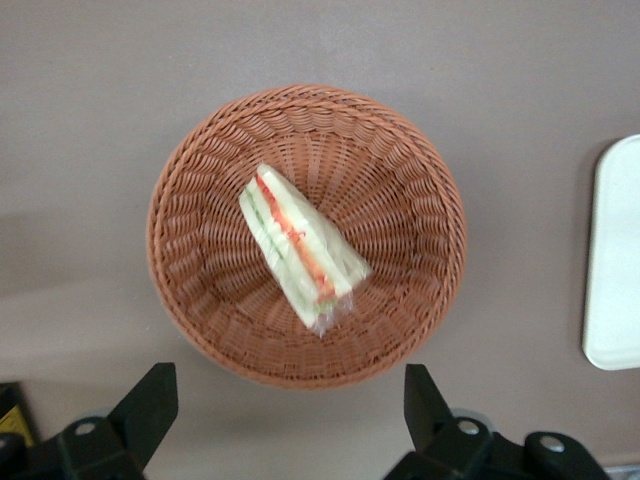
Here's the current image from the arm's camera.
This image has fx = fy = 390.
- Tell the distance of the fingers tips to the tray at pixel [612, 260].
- around 41.4 centimeters
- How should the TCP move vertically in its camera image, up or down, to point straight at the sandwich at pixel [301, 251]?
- up
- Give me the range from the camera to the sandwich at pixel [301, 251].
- around 30.7 centimeters
